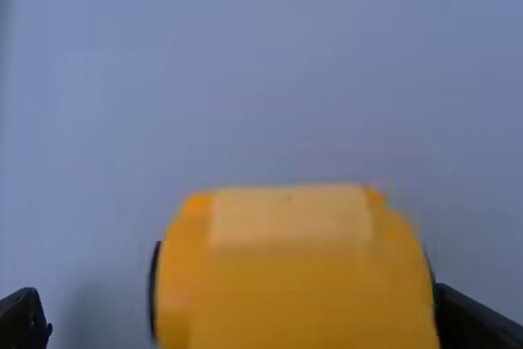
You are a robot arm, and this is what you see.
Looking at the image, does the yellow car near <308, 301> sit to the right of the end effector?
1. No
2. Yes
2
